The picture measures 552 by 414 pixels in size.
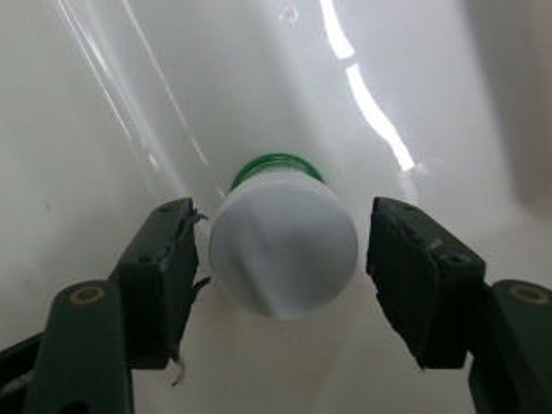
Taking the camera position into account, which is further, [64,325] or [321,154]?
[321,154]

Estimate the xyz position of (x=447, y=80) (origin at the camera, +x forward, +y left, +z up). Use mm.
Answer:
(142, -63, 47)

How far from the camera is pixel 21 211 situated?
6.02 inches

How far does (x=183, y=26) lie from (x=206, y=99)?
0.087 ft

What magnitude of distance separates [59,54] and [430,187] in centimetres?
15.2

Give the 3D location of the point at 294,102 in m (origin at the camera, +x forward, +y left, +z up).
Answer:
(0.143, -0.007, 0.040)

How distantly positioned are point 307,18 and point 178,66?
0.165 feet

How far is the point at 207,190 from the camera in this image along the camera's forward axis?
0.152 metres

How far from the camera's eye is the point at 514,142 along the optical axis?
149mm

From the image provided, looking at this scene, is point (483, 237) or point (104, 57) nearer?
point (104, 57)

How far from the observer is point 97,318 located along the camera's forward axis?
2.36 inches

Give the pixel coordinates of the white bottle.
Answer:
(282, 250)

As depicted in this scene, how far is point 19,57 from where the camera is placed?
135 millimetres

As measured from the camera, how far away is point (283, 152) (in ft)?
0.485

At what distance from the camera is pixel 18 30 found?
133 mm

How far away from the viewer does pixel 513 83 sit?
0.143 meters
